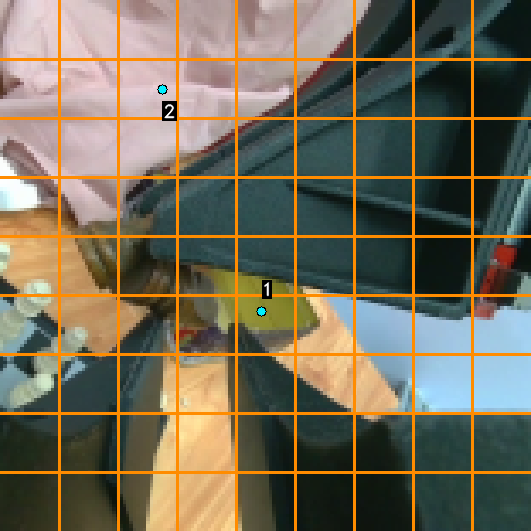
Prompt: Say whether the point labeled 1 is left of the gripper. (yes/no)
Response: no

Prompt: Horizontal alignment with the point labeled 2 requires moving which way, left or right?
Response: left

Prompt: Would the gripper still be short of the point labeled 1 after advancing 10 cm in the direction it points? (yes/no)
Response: yes

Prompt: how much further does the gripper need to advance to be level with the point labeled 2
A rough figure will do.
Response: 29 cm

